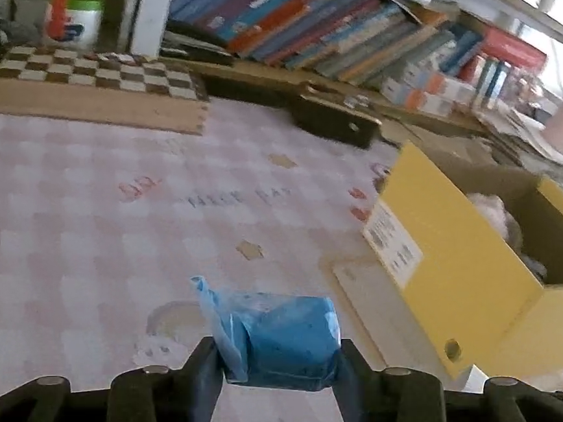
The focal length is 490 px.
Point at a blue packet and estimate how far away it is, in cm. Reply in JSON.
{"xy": [282, 341], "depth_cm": 13.9}
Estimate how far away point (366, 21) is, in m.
0.796
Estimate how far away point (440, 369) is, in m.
0.377
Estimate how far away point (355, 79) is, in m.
0.862
